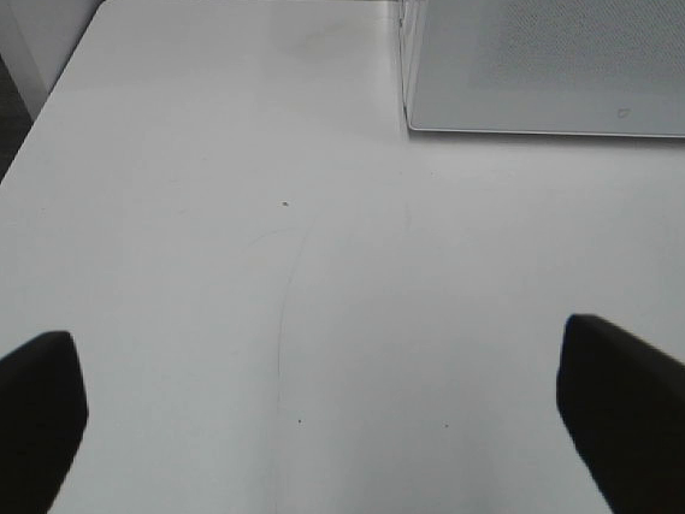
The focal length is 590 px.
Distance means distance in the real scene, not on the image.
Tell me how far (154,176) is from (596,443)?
18.23 inches

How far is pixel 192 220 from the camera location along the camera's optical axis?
48.1 cm

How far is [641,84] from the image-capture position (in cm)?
48.5

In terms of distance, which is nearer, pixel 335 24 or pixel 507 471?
pixel 507 471

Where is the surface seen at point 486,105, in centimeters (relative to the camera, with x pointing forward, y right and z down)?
(50.3, 12.2, -12.8)

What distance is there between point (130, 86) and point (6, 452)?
55.8cm

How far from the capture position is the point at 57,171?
0.513 m

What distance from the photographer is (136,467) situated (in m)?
0.360

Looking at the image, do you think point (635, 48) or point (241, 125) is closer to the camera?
point (635, 48)

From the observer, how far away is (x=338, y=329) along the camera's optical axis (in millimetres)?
422

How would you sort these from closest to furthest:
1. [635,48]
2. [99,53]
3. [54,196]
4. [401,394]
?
[401,394] < [635,48] < [54,196] < [99,53]

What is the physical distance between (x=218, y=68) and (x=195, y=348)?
0.330m

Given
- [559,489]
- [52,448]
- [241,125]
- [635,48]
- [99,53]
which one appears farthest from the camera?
[99,53]

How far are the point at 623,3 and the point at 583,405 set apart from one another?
40.6cm

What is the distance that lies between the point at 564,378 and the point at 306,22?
0.621 m

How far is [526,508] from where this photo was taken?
35.3cm

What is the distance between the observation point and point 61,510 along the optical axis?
345 millimetres

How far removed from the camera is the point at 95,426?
0.375 meters

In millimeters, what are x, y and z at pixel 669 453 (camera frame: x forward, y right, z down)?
(92, 48, 29)

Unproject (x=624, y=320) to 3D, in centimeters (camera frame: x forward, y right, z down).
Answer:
(43.0, 19.8, 4.4)

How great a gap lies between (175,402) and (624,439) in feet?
1.076

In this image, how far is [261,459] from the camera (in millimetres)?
365

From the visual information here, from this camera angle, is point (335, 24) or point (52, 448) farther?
point (335, 24)
